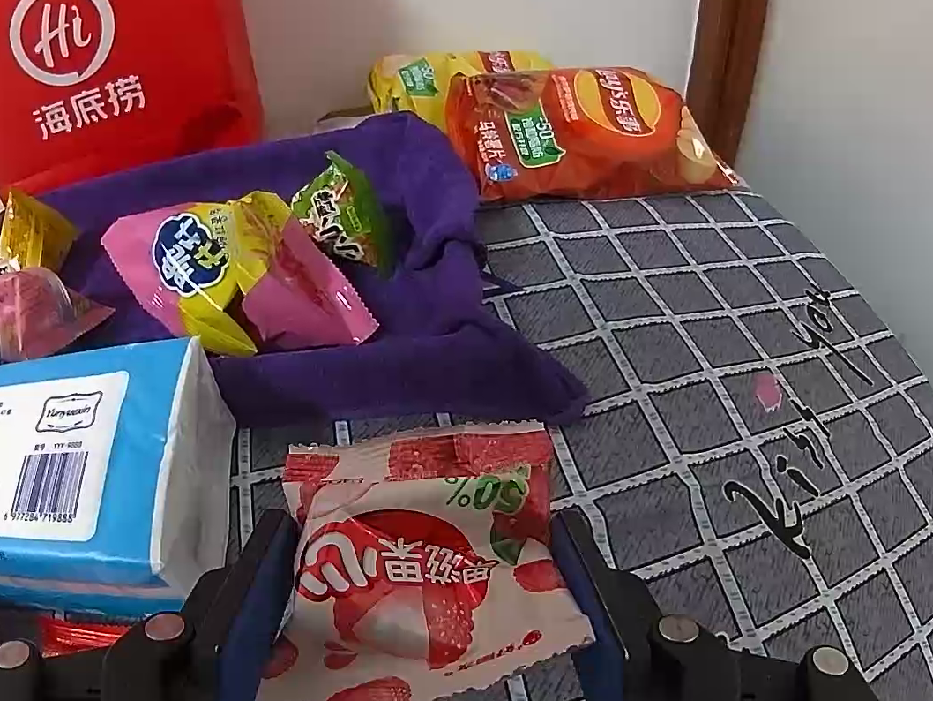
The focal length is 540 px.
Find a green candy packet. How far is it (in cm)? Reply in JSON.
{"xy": [341, 216], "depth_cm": 26.2}
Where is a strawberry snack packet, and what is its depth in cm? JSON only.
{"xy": [429, 569], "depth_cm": 9.7}
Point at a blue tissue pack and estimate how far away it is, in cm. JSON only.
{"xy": [59, 463], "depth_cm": 14.6}
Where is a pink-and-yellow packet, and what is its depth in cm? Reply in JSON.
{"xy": [235, 278], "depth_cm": 21.1}
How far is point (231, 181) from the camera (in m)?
0.332
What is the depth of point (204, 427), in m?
0.181
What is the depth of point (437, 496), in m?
0.105
